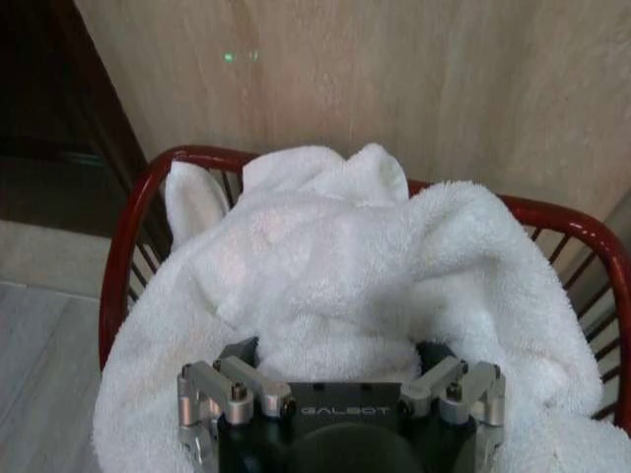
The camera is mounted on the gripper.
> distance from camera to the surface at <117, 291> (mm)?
290 millimetres
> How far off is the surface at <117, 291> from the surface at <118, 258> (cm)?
2.2 centimetres
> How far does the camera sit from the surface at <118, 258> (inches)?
11.5 inches
